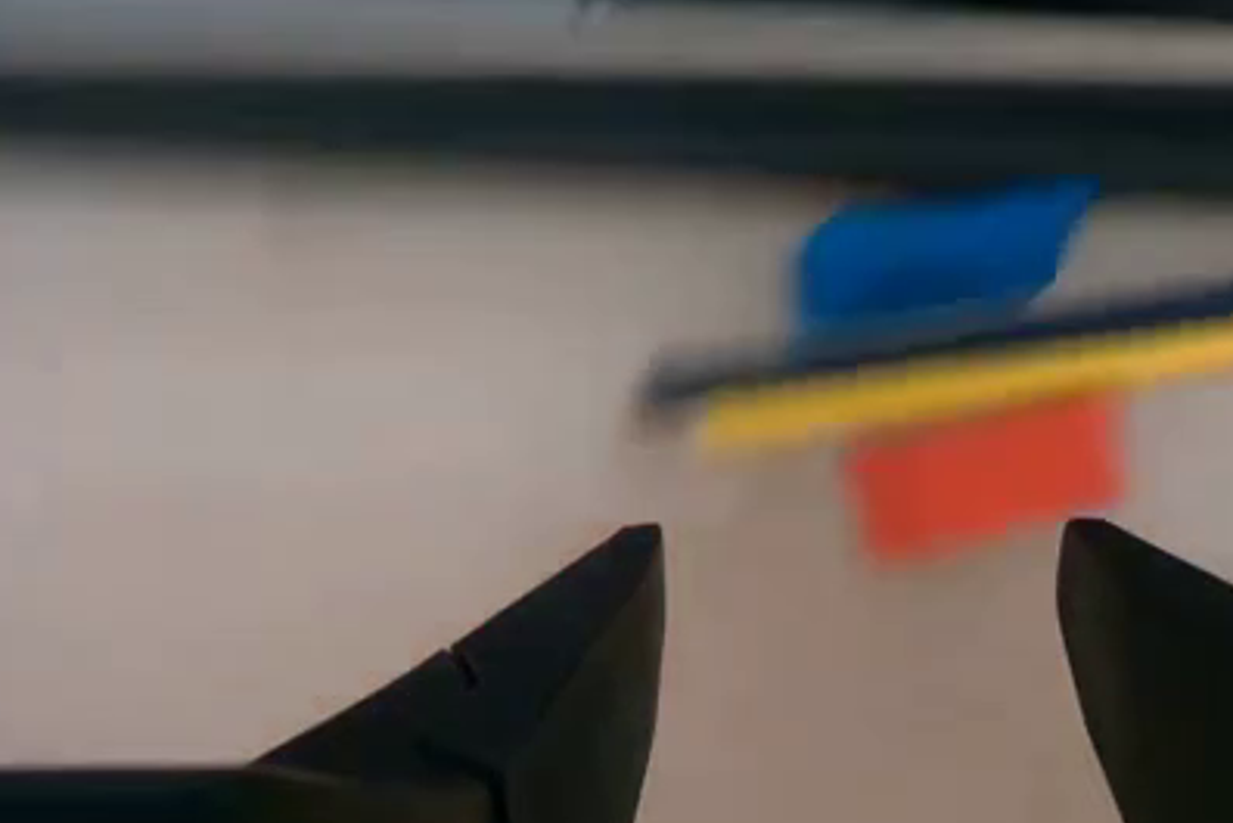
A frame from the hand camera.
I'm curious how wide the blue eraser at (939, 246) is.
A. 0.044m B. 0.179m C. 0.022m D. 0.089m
C. 0.022m
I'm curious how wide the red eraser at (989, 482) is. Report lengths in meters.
0.022m.
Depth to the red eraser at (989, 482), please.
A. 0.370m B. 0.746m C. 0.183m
C. 0.183m
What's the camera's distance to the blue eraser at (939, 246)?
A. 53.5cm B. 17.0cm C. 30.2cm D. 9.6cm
B. 17.0cm
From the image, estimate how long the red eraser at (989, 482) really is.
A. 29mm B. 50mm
B. 50mm
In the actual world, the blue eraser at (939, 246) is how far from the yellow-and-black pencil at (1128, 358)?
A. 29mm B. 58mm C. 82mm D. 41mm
D. 41mm
